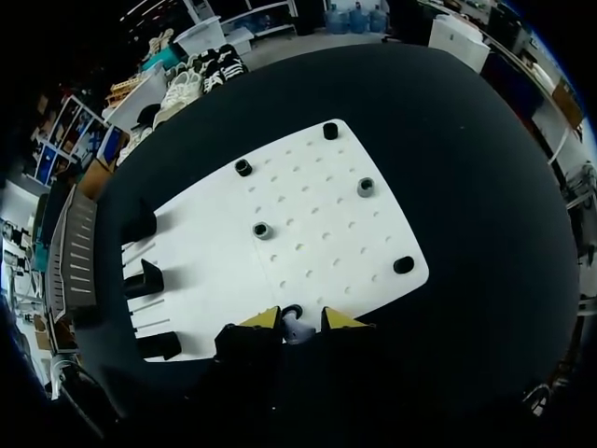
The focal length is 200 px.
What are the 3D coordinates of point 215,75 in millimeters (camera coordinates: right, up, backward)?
(-337, 620, -522)

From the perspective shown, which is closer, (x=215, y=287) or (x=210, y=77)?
(x=215, y=287)

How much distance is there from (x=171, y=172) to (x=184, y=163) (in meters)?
0.023

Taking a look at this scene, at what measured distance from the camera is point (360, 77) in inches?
7.22

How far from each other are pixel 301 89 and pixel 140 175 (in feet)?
0.851

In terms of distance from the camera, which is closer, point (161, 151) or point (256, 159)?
point (256, 159)

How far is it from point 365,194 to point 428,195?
60mm

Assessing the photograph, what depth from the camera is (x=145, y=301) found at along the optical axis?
15.2 cm

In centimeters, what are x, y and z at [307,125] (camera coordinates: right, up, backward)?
(0.5, 10.7, -17.3)

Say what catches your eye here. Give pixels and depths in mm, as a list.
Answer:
- small lavender earbud (294,328): 93 mm
- white peg board (326,232): 137 mm

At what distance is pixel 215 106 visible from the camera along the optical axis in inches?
8.34

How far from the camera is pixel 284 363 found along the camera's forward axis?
12.8 centimetres

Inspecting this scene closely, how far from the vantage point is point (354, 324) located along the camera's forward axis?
0.088 meters

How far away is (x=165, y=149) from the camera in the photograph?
211 mm

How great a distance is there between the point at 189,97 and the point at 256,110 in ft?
2.165

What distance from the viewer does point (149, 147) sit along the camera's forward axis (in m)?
0.226

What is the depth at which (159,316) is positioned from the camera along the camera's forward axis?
0.476 ft
